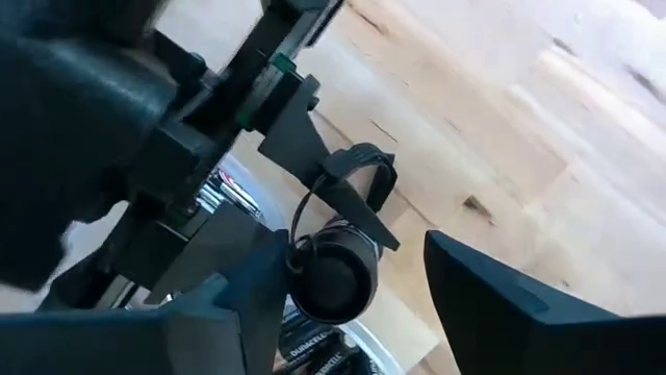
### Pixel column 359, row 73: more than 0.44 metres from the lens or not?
No

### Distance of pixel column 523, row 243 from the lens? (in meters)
0.190 metres

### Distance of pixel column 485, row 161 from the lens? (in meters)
0.197 metres

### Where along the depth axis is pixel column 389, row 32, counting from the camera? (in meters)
0.210 metres

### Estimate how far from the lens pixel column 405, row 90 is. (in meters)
0.206 metres

